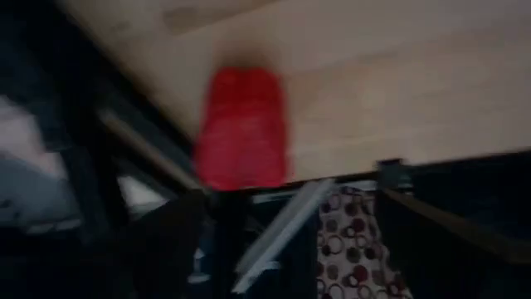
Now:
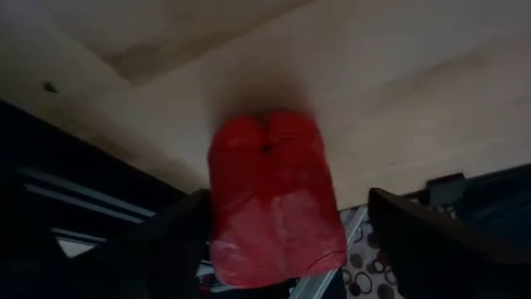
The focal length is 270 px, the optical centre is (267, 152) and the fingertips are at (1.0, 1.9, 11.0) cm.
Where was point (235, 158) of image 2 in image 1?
[223, 90]
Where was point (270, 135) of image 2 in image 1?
[246, 80]
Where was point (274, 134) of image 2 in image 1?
[251, 80]
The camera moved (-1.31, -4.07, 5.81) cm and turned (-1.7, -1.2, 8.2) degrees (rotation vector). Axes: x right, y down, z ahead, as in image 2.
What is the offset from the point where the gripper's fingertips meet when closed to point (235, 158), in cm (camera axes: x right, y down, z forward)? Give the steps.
In image 1: (223, 90)
Lens distortion: small
With the camera's turn undone = (223, 90) rotated by (1.7, 1.2, -8.2) degrees = (220, 88)
Disparity in y = 88 - 158 = -70 px
Pixels from centre = 88 - 152 = -64 px
Depth = (focal length * move down - pixels from centre * move ahead) / disparity = (270 * (-4.07) - (-64) * 5.81) / (-70) = (-1098.9 - (-371.84)) / (-70) = -727.06 / (-70) = 10.4 cm
Right of the camera = (x - centre x) * depth / focal length = (235 - 267) * 10.4 / 270 = -1.2 cm
Down from the camera = (y - centre y) * depth / focal length = (158 - 152) * 10.4 / 270 = 0.2 cm
Offset = (right, down, depth) - fingertips = (-1.2, 0.2, 10.4) - (1.0, 1.9, 11.0) = (-2.2, -1.7, -0.6) cm
Between the fingers? maybe
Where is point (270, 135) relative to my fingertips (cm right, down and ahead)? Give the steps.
In image 1: (246, 80)
Lens distortion: small
With the camera's turn undone = (246, 80) rotated by (1.7, 1.2, -8.2) degrees = (241, 75)
Disparity in y = 75 - 135 = -60 px
Pixels from centre = 75 - 152 = -77 px
Depth = (focal length * move down - pixels from centre * move ahead) / disparity = (270 * (-4.07) - (-77) * 5.81) / (-60) = (-1098.9 - (-447.37)) / (-60) = -651.53 / (-60) = 10.9 cm
Right of the camera = (x - centre x) * depth / focal length = (270 - 267) * 10.9 / 270 = 0.1 cm
Down from the camera = (y - centre y) * depth / focal length = (135 - 152) * 10.9 / 270 = -0.7 cm
Offset = (right, down, depth) - fingertips = (0.1, -0.7, 10.9) - (1.0, 1.9, 11.0) = (-0.9, -2.6, -0.1) cm
Between the fingers? no
